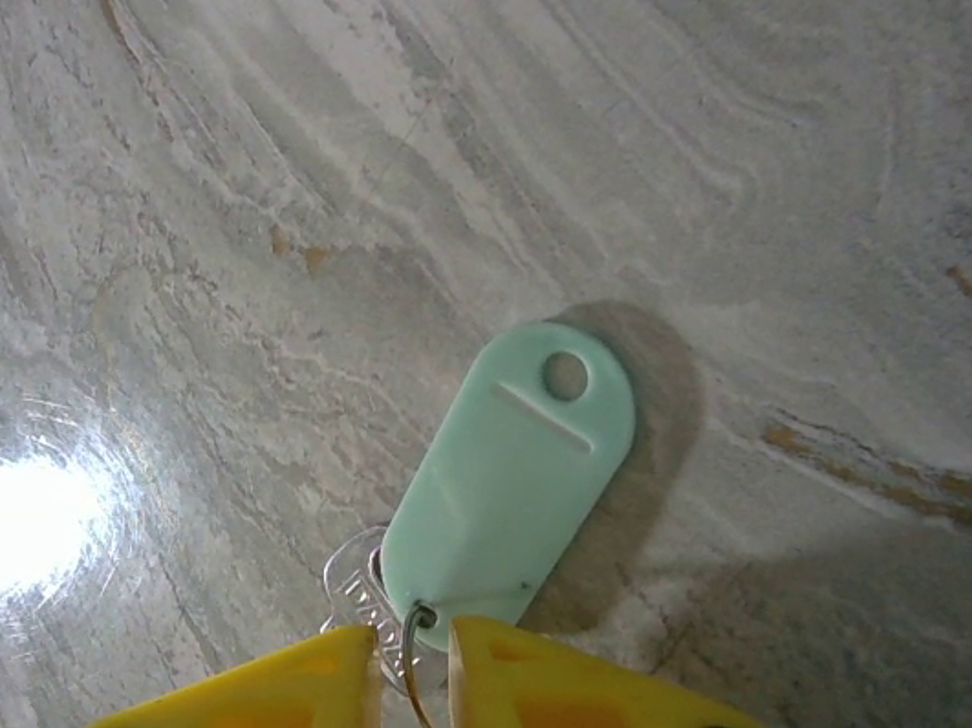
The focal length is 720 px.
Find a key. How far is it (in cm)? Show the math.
Location: (511, 476)
Edges: (429, 449), (579, 526)
Span in pixels = √((579 - 429)² + (526 - 449)²) = 169 px
Actual span ≈ 2.2 cm
Depth = focal length · actual span / span in pixels = 720 · 2.2 / 169 = 9.4 cm
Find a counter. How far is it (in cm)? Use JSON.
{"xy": [185, 220], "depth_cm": 12.1}
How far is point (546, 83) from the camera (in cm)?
8.4
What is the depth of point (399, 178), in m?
0.097
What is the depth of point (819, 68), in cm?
6.9
